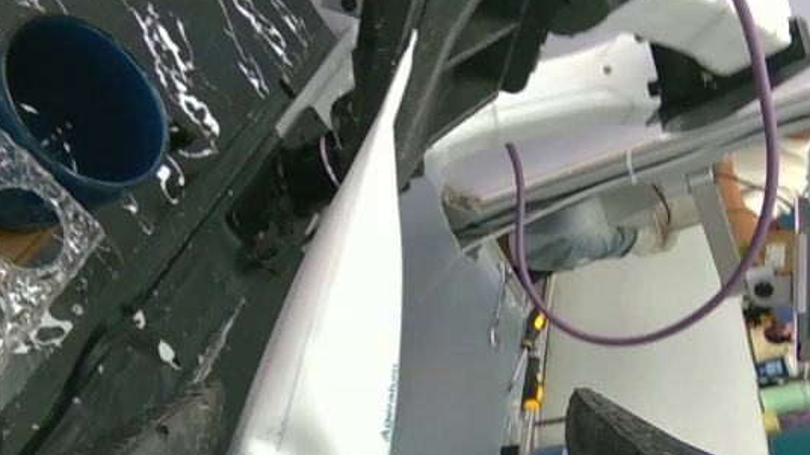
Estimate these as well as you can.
Is the fingertip distance to the dark blue mug at pixel (55,83) shorter than 20 cm?
=> no
